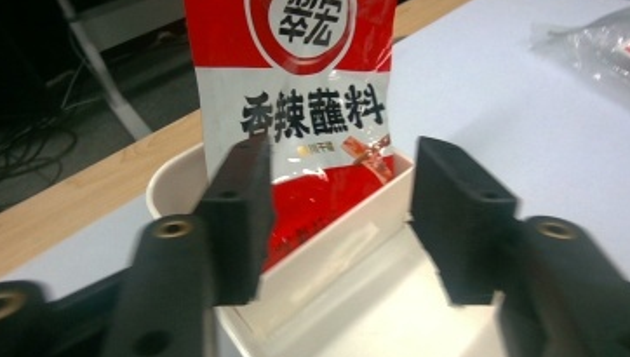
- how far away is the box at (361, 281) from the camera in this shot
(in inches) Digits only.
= 9.2
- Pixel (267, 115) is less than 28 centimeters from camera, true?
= Yep
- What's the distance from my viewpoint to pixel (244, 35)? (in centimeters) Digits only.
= 16.8
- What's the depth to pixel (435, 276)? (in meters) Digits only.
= 0.232
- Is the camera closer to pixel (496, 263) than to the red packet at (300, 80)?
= Yep
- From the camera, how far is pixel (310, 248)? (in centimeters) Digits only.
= 18.5
